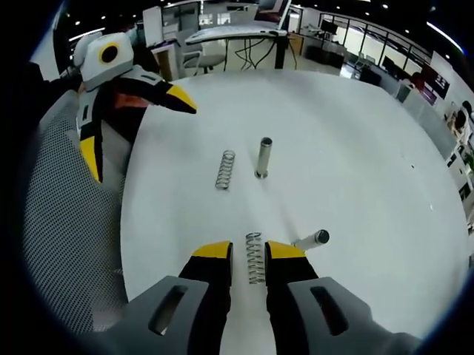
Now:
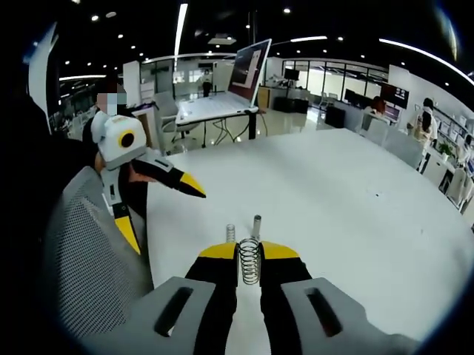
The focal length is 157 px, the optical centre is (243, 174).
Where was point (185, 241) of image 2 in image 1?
[169, 168]
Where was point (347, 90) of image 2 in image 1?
[386, 58]
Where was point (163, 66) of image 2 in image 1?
[188, 9]
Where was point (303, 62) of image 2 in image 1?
[342, 19]
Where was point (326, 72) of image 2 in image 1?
[366, 34]
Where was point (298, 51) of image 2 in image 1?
[338, 7]
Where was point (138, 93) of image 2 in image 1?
[160, 35]
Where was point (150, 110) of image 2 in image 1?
[171, 47]
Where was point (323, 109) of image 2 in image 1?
[358, 69]
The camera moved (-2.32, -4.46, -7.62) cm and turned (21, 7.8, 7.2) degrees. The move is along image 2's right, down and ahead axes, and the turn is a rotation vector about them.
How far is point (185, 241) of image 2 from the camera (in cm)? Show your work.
In image 1: (169, 168)
Lens distortion: too large to triangulate
Estimated depth ~ 25.5 cm
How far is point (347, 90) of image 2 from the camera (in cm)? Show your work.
In image 1: (386, 58)
Lens distortion: too large to triangulate
Estimated depth ~ 370.2 cm
